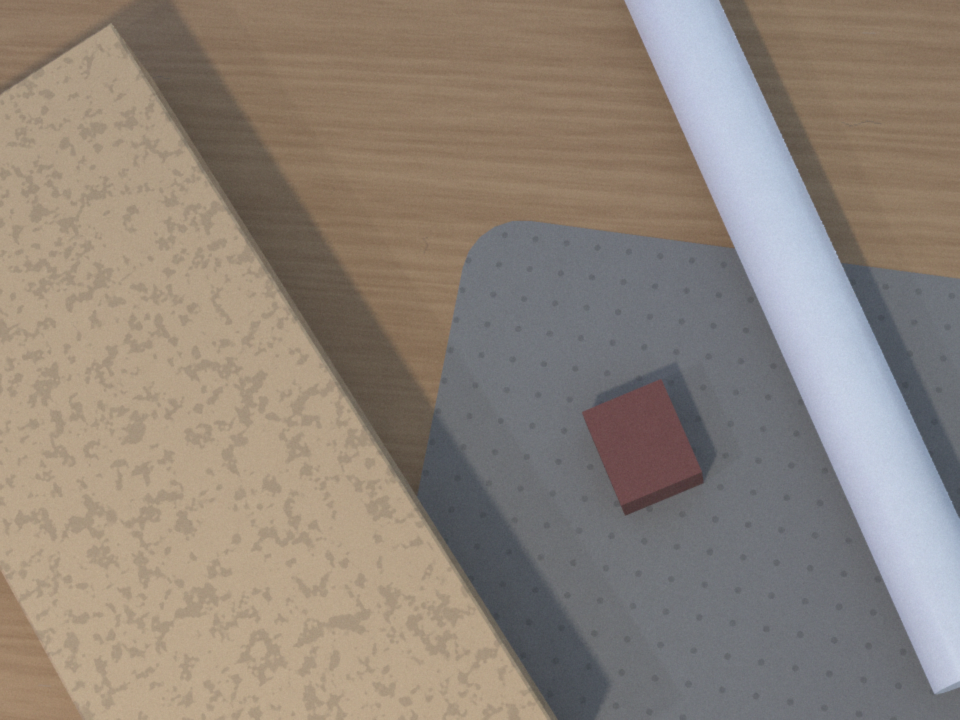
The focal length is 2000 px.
What's farther from the viewpoint: the point at (245, 17) or the point at (59, 626)?
=> the point at (245, 17)
Give an estimate of the distance between the point at (59, 626) and the block at (643, 447). (Unit: inches)
=> 6.4 inches
The block at (643, 447) is how far from the camera, in inches?
=> 21.5 inches
What's the range from the camera to the point at (409, 701), in inches?
=> 20.0 inches
From this vantage point, how far off is the point at (333, 469), in inches?
=> 20.8 inches
Quick one: depth of the point at (343, 625), in inches?
=> 20.3 inches
Give me the range from the camera to the point at (65, 168). (Unit: inches)
=> 22.1 inches
Is the point at (29, 602) nearer than 10 inches to the camera or not?
=> no
